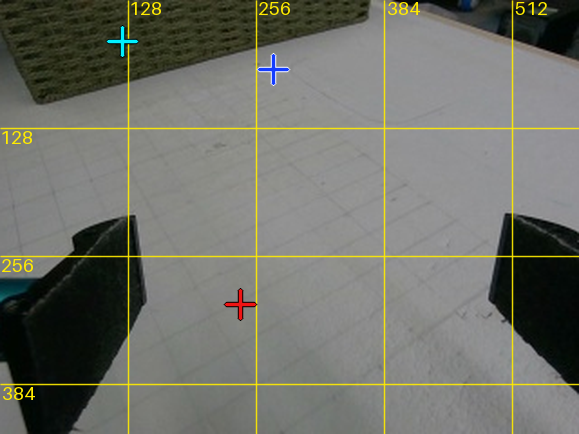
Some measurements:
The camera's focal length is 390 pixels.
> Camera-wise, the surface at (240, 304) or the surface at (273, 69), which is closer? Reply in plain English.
the surface at (240, 304)
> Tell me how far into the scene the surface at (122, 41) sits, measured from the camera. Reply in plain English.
Estimated at 0.336 metres.
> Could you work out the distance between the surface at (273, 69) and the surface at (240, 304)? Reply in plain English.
About 0.264 metres, straight-line.
